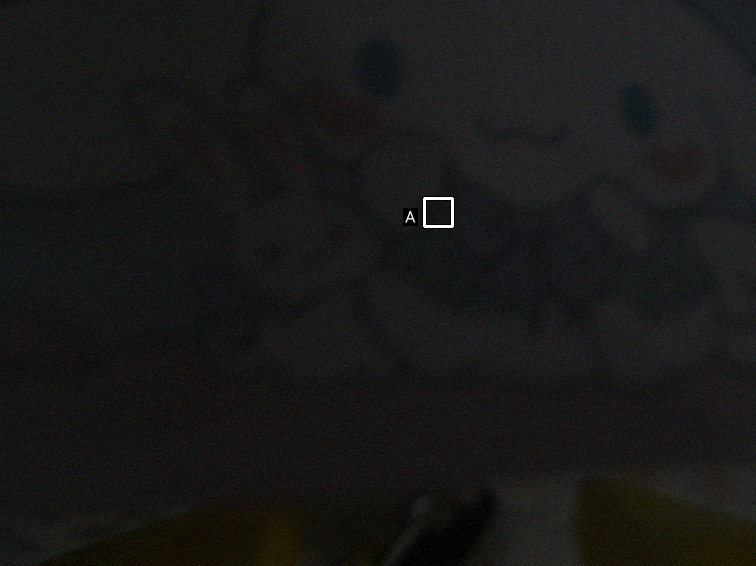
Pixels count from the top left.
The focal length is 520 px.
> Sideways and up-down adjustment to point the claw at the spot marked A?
Jog 0.0 inches left and 2.3 inches up.
